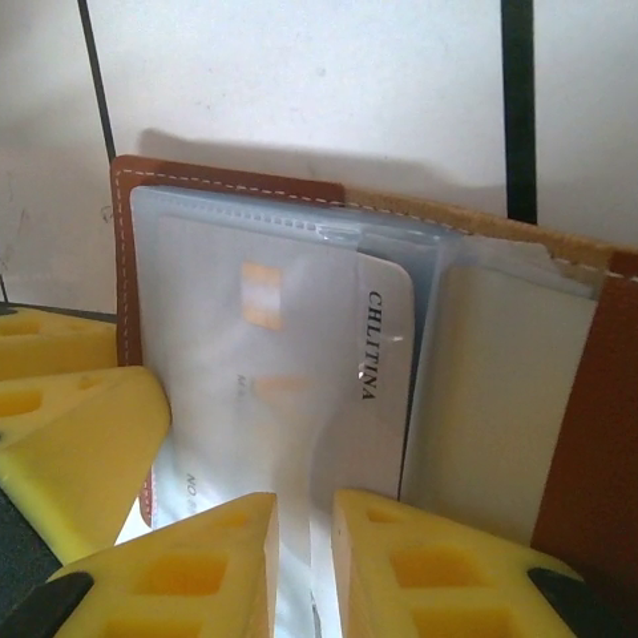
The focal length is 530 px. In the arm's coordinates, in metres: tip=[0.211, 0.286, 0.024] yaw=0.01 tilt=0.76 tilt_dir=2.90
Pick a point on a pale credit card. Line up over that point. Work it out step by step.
Pale credit card: at (271, 360)
Spot straight below the gripper: (319, 510)
Offset right in the image ≈ -0.010 m
Offset up in the image ≈ 0.027 m
Image right, in the arm's axes = (cos(yaw), sin(yaw)) = (cos(0.01), sin(0.01)) = (1.000, 0.010)
Image up, in the arm's axes = (-sin(yaw), cos(yaw)) = (-0.010, 1.000)
Move = offset right * image right + offset up * image up = -0.010 * (1.000, 0.010) + 0.027 * (-0.010, 1.000) = (-0.010, 0.027) m
New position = tip + move = (0.211, 0.286) + (-0.010, 0.027) = (0.201, 0.313) m
Distance to move = sqrt((-0.010)^2 + 0.027^2) = 0.029 m
Lined up to begin with (within 0.02 m)? 0.029 >= 0.02, so no
